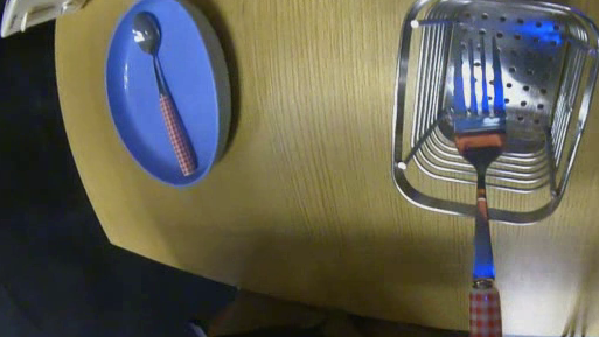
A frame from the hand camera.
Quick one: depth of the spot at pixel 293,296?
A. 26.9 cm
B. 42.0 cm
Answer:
B
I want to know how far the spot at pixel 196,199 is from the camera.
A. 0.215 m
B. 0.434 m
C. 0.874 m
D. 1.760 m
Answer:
B
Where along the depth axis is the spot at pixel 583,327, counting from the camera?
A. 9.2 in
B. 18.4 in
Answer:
A
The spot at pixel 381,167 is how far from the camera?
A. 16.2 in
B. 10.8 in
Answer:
B
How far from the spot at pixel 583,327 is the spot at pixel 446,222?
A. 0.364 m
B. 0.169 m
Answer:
B
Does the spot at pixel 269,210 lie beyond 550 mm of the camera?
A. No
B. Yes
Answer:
A
